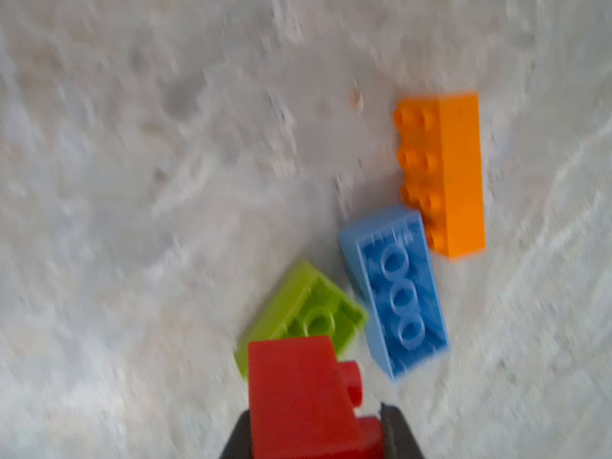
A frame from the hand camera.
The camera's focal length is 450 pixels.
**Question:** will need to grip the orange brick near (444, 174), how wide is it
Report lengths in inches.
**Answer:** 1.3 in

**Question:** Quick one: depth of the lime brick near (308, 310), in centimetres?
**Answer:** 18.2 cm

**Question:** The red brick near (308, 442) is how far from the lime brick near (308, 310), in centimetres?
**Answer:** 10.6 cm

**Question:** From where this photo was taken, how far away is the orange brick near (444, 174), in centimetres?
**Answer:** 18.3 cm

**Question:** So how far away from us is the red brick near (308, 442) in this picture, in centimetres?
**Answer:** 7.6 cm

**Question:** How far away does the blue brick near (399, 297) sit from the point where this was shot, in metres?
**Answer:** 0.199 m

